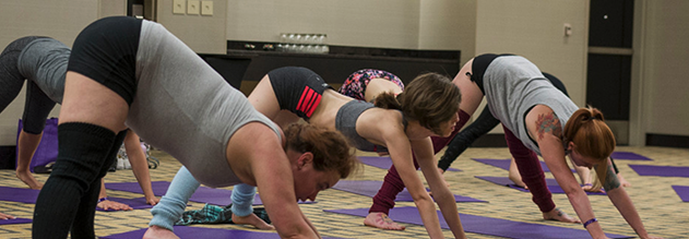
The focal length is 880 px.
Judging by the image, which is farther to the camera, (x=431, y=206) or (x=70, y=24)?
(x=70, y=24)

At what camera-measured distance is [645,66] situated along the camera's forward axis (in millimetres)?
11193

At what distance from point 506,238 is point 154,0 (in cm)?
496

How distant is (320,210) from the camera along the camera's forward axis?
4474 millimetres

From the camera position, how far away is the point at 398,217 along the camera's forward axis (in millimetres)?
4246

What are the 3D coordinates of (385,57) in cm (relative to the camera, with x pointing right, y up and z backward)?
(42, 63, -888)

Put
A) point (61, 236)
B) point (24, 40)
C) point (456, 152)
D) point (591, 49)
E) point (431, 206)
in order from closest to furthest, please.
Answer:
point (61, 236) < point (431, 206) < point (24, 40) < point (456, 152) < point (591, 49)

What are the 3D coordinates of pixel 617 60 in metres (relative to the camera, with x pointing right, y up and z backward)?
(3.46, 0.75, -11.15)

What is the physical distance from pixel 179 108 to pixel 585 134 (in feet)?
5.52

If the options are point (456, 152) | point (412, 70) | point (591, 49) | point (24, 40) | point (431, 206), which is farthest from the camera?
point (591, 49)

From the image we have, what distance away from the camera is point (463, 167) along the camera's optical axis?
24.8 feet

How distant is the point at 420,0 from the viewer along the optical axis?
34.0 feet

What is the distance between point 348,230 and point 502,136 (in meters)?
6.72

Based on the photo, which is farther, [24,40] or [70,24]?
[70,24]

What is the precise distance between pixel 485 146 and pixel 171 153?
807 cm

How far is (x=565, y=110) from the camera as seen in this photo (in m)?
3.49

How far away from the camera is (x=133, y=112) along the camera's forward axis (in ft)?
7.27

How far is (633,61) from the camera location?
11.2 m

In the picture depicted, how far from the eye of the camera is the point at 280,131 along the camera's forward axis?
221 cm

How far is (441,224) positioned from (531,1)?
654cm

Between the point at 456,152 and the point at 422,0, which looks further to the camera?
the point at 422,0

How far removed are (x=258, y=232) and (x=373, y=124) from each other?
2.31 feet

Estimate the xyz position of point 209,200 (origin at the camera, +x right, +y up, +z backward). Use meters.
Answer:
(-0.70, -0.42, -4.57)
